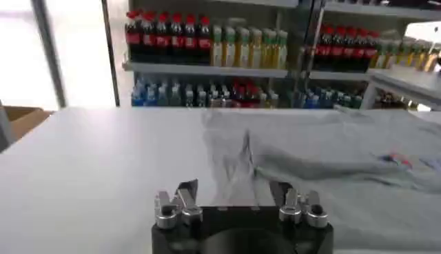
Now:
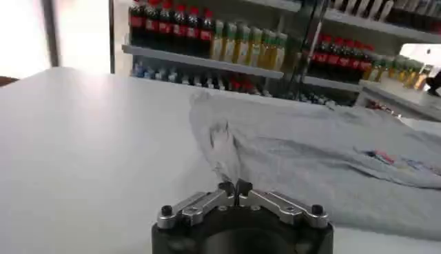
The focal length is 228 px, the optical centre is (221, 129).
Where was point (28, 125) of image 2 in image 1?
[45, 189]
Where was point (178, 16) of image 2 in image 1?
[174, 28]
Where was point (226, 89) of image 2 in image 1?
[231, 95]
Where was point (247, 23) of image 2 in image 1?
[244, 24]
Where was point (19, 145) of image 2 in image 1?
[40, 219]
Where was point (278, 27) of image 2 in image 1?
[276, 23]
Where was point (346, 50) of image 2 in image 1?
[350, 40]
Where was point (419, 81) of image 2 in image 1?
[430, 61]
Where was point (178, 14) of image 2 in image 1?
[175, 25]
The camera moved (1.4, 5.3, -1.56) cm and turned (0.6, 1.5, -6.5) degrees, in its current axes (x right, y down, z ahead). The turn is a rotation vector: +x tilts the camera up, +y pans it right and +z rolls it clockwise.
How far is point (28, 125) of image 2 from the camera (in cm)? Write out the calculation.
Match in image 1: (45, 189)
Lens distortion: small
With the camera's turn undone = (45, 189) rotated by (-0.6, -1.5, 6.5) degrees = (29, 172)
Shift in y = 172 - 125 = 47 px
Pixels from centre = 172 - 129 = 43 px
Depth = (focal length * move down - pixels from centre * move ahead) / shift = (228 * 5.3 - 43 * (-1.56)) / 47 = (1208.4 - (-67.08)) / 47 = 1275.48 / 47 = 27.1 cm
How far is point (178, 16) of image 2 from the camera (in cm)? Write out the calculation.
Match in image 1: (174, 28)
Lens distortion: small
With the camera's turn undone = (174, 28) rotated by (-0.6, -1.5, 6.5) degrees = (180, 25)
Shift in y = 25 - 16 = 9 px, too small to triangulate
Depth: about 115.3 cm
